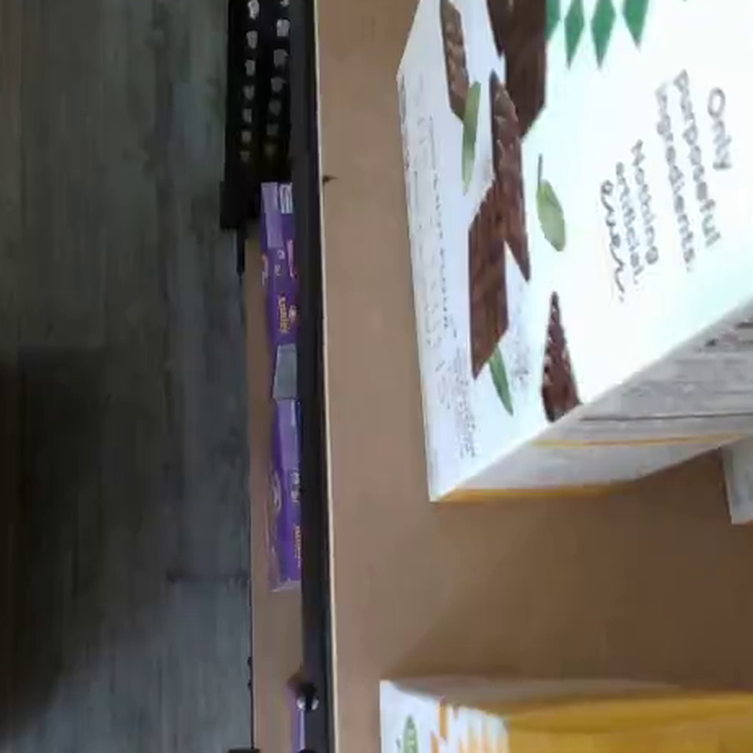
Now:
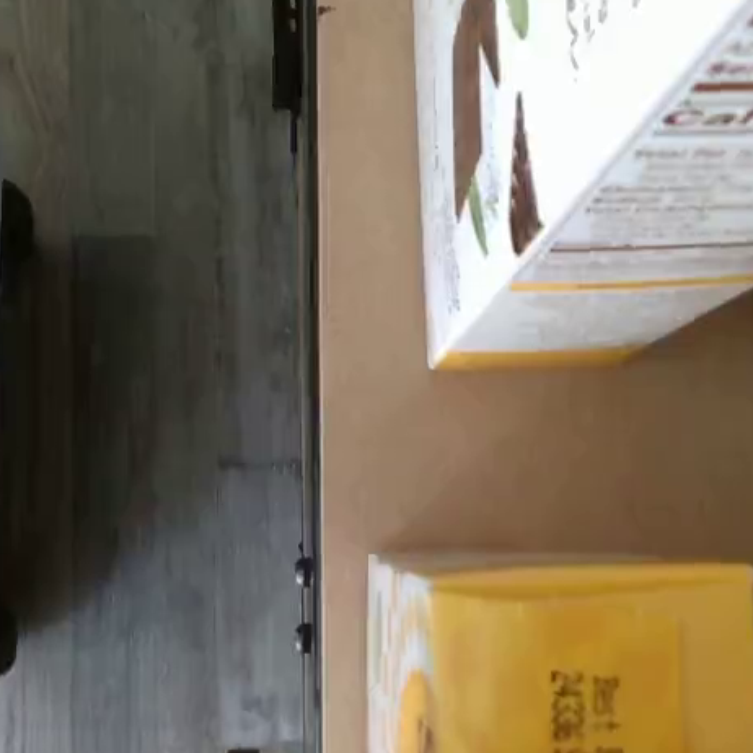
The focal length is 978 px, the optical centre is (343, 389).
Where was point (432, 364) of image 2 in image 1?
[434, 496]
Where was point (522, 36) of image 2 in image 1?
[558, 249]
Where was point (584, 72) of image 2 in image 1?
[630, 296]
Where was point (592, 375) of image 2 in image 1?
[576, 506]
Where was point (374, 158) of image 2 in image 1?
[374, 310]
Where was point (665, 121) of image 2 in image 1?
[707, 344]
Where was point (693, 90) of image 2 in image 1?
[736, 327]
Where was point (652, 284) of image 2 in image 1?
[654, 441]
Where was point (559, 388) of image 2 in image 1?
[548, 518]
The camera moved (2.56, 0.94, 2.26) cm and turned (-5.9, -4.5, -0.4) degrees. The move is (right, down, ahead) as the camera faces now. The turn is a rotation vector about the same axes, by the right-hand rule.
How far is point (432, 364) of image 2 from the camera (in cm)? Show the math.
Match in image 1: (434, 496)
Lens distortion: small
With the camera's turn undone = (434, 496) rotated by (5.9, 4.5, 0.4) degrees = (511, 396)
Parallax in x = 511 - 432 = 79 px
Pixels from centre = 511 - 343 = 168 px
Depth = (focal length × move right - pixels from centre × move ahead) / parallax = (978 × 2.56 - 168 × 2.26) / 79 = (2503.68 - 379.68) / 79 = 2124 / 79 = 26.9 cm
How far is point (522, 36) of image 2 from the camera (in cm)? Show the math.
Match in image 1: (558, 249)
Lens distortion: small
With the camera's turn undone = (558, 249) rotated by (5.9, 4.5, 0.4) degrees = (647, 142)
Parallax in x = 647 - 522 = 125 px
Pixels from centre = 647 - 343 = 304 px
Depth = (focal length × move right - pixels from centre × move ahead) / parallax = (978 × 2.56 - 304 × 2.26) / 125 = (2503.68 - 687.04) / 125 = 1816.64 / 125 = 14.5 cm
